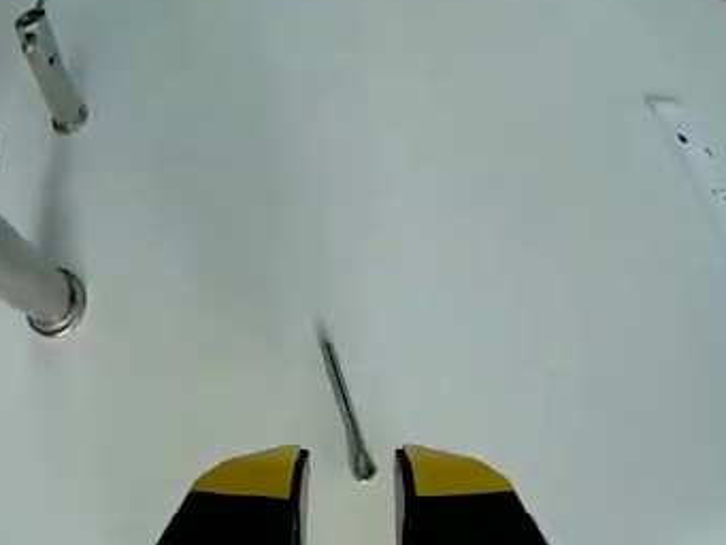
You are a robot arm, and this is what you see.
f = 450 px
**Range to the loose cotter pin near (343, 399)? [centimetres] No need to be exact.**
15

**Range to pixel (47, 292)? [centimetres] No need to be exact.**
12

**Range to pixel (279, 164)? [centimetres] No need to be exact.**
18

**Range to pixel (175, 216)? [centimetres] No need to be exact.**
16

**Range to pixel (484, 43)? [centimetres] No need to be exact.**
25

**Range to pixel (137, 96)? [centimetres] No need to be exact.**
18

